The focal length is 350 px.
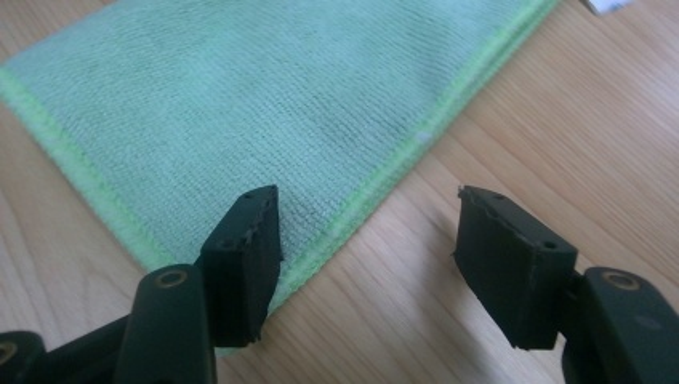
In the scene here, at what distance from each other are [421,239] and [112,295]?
9.7 cm

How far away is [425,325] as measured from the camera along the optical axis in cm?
10.3

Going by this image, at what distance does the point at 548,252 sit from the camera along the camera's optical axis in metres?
0.06

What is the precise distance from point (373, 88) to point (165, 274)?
8.1 centimetres

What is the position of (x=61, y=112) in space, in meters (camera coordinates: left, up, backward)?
(0.088, 0.025, -0.110)

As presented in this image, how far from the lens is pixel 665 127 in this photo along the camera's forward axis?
128 millimetres

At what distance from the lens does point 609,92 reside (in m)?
0.13

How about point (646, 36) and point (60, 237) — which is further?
point (646, 36)

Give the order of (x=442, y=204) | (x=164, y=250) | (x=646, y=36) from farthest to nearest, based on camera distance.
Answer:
1. (x=646, y=36)
2. (x=442, y=204)
3. (x=164, y=250)

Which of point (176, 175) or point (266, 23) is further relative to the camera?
point (266, 23)

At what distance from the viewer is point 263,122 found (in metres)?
0.11

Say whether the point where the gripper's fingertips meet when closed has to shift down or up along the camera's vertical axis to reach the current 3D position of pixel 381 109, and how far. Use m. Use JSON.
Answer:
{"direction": "up", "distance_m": 0.032}

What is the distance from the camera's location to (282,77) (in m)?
0.12

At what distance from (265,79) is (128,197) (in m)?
0.06

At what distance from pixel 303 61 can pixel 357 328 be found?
88 mm

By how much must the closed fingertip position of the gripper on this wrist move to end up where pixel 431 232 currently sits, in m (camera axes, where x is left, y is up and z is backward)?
(-0.021, -0.007, 0.000)

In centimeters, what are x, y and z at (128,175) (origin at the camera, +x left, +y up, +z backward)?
(6.1, 0.5, -10.1)

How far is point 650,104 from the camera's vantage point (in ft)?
0.43

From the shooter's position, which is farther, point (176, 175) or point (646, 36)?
point (646, 36)

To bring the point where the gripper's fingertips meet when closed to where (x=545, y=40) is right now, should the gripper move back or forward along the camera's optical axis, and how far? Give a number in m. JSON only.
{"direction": "forward", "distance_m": 0.030}

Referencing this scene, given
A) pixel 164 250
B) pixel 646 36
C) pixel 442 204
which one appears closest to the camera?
pixel 164 250

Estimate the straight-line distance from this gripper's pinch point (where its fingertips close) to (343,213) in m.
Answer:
0.02

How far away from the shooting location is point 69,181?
0.354ft

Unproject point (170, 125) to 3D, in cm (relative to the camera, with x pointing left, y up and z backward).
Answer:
(5.2, 2.1, -10.8)

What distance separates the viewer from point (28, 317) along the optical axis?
10.2cm

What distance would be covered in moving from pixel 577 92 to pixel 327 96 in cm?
9.8

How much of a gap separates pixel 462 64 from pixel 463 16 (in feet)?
0.07
